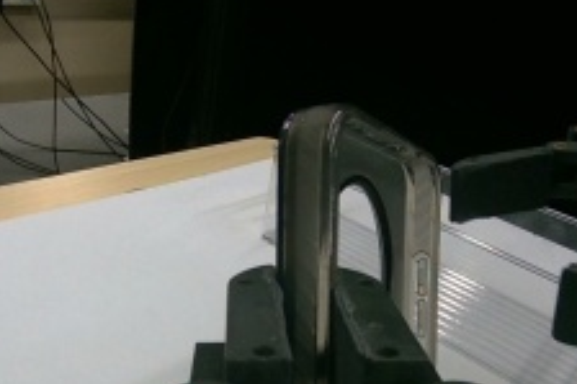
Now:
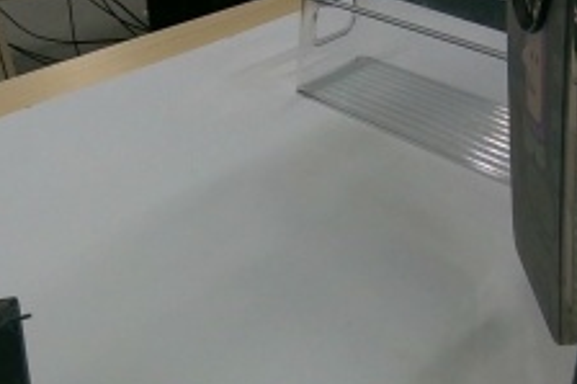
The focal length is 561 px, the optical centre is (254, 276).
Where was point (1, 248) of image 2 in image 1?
out of view
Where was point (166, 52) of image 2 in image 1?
[140, 183]
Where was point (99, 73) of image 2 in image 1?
[71, 195]
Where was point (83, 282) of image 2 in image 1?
out of view
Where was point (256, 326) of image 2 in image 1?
out of view
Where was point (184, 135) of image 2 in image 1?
[147, 269]
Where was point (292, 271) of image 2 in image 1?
out of view
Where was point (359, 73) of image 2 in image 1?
hidden
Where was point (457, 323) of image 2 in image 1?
out of view
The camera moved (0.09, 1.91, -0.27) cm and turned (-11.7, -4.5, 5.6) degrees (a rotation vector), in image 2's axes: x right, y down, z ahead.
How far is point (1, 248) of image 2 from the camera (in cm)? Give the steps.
Same point in image 1: out of view, so can't triangulate
Estimated depth ~ 29.3 cm
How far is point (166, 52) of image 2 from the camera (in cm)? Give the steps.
Same point in image 1: (140, 183)
Lens distortion: small
With the camera's turn undone = (140, 183) rotated by (11.7, 4.5, -5.6) degrees = (166, 72)
Parallax in y = 72 - 52 = 20 px
Pixels from centre = 72 - 276 = -204 px
Depth = (focal length * move down - pixels from centre * move ahead) / parallax = (561 * 1.91 - (-204) * (-0.27)) / 20 = (1071.51 - 55.08) / 20 = 1016.43 / 20 = 50.8 cm
